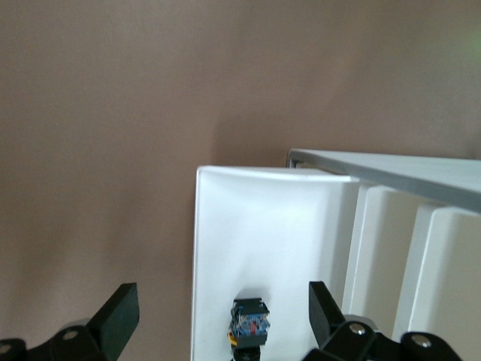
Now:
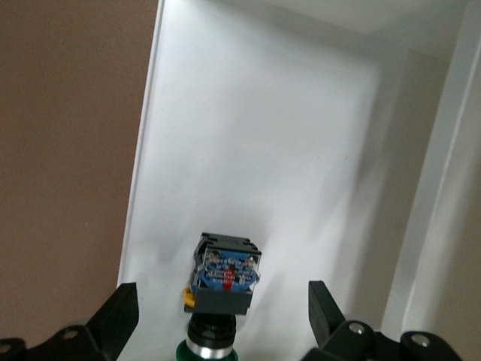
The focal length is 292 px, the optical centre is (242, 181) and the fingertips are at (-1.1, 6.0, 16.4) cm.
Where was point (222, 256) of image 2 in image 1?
[248, 317]
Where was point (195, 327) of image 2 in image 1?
[237, 355]
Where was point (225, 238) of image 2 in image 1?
[248, 303]
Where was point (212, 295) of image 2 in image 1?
[245, 338]
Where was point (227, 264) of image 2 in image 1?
[251, 321]
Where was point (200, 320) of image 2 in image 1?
[240, 351]
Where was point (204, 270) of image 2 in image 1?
[240, 326]
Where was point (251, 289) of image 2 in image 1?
[266, 331]
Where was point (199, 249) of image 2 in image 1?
[235, 313]
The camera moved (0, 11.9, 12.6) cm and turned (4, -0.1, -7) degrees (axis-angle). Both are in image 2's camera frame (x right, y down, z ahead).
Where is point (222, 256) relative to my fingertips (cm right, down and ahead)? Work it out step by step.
Same point in image 1: (248, 317)
Lens distortion: small
With the camera's turn undone = (248, 317) rotated by (-4, 0.1, 7) degrees = (230, 342)
Shift in y = 342 - 256 = 86 px
Pixels from centre = 342 - 181 = 161 px
Depth = (focal length · move down - pixels from centre · move ahead) / shift = (292 · 11.9 - 161 · 12.6) / 86 = (3474.8 - 2028.6) / 86 = 1446.2 / 86 = 16.8 cm
Right of the camera = (x - centre x) · depth / focal length = (222 - 242) · 16.8 / 292 = -1.2 cm
Down from the camera = (y - centre y) · depth / focal length = (256 - 181) · 16.8 / 292 = 4.3 cm
Offset = (right, down, depth) - fingertips = (-1.2, 4.3, 16.8) - (-1.1, 6.0, 16.4) = (-0.1, -1.7, 0.4) cm
Would the fingertips close on that exact spot? maybe
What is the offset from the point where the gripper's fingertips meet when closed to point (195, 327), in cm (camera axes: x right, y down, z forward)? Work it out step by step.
Same point in image 1: (237, 355)
Lens distortion: small
With the camera's turn undone = (237, 355) rotated by (-4, 0.1, 7) degrees = (214, 382)
Shift in y = 382 - 327 = 55 px
Pixels from centre = 382 - 181 = 201 px
Depth = (focal length · move down - pixels from centre · move ahead) / shift = (292 · 11.9 - 201 · 12.6) / 55 = (3474.8 - 2532.6) / 55 = 942.2 / 55 = 17.1 cm
Right of the camera = (x - centre x) · depth / focal length = (195 - 242) · 17.1 / 292 = -2.8 cm
Down from the camera = (y - centre y) · depth / focal length = (327 - 181) · 17.1 / 292 = 8.6 cm
Offset = (right, down, depth) - fingertips = (-2.8, 8.6, 17.1) - (-1.1, 6.0, 16.4) = (-1.7, 2.6, 0.7) cm
Would the fingertips close on that exact spot? no
